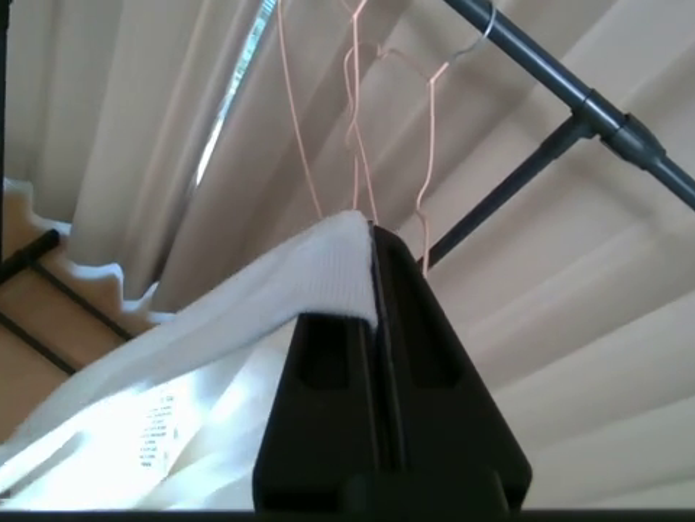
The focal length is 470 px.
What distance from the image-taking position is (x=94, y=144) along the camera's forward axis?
0.994 meters

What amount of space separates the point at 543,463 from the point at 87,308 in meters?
1.240

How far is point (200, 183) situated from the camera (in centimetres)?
94.5

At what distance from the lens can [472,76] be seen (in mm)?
671

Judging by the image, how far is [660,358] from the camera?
0.803 metres

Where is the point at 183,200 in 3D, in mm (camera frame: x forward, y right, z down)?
(1052, -372, -136)

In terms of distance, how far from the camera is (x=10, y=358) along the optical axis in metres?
1.124

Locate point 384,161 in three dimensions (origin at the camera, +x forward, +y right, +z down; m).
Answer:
(0.829, 0.065, -0.174)

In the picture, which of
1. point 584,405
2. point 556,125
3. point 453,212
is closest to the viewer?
point 556,125

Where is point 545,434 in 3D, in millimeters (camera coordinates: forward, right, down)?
(1036, 430, 377)

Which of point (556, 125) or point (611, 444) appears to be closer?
point (556, 125)

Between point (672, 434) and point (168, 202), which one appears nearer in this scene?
point (672, 434)

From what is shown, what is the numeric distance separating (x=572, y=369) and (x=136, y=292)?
3.649ft

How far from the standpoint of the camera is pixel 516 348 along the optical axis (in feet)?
3.092

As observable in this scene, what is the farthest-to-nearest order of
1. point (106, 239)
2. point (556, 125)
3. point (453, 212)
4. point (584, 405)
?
point (106, 239)
point (584, 405)
point (453, 212)
point (556, 125)

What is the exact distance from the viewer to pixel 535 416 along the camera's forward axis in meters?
1.019

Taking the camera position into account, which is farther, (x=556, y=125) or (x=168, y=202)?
(x=168, y=202)

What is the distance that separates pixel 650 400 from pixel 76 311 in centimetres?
136.8

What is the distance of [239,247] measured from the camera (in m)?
1.124

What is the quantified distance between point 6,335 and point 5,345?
0.028m

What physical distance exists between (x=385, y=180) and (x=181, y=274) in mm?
638

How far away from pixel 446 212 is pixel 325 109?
268 mm

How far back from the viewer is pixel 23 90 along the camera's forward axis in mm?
1081
